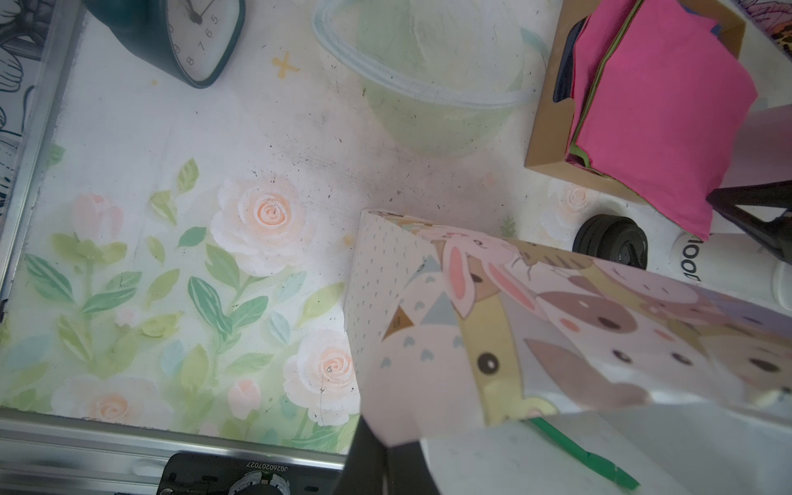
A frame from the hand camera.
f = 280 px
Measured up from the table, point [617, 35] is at 5.2 centimetres.
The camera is 29.8 centimetres above the table.
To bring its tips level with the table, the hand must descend 21.4 centimetres.
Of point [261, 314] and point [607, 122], point [607, 122] is higher.
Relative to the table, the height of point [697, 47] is 4.5 centimetres.
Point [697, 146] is 4.4 centimetres above the table.
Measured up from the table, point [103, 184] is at 0.0 centimetres.
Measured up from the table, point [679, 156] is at 3.9 centimetres.
